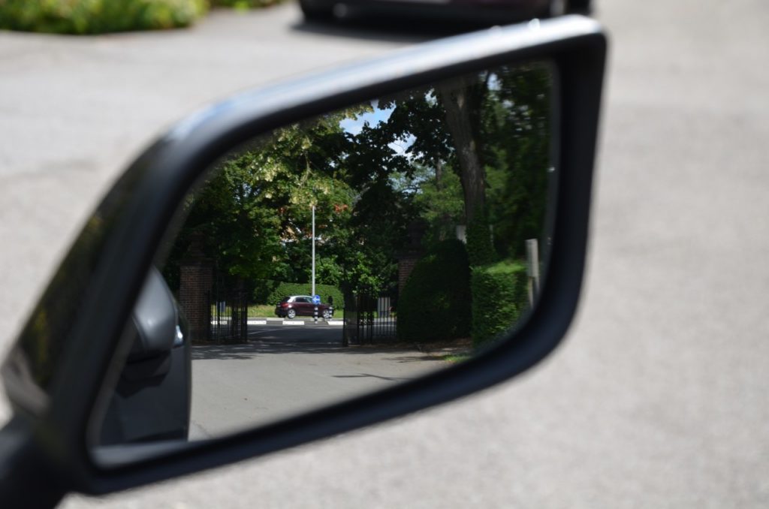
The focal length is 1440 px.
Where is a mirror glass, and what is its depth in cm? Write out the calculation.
Position in the image: (345, 257)
Edge pixels: (94, 423), (556, 119)
Apparent size = √((556 − 94)² + (423 − 119)²) = 553 px
Actual size ≈ 18.5 cm
Distance = focal length × actual size ÷ apparent size = 1440 × 18.5 ÷ 553 = 48.2 cm
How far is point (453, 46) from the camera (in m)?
0.46
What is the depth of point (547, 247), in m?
0.54
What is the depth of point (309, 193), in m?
0.47
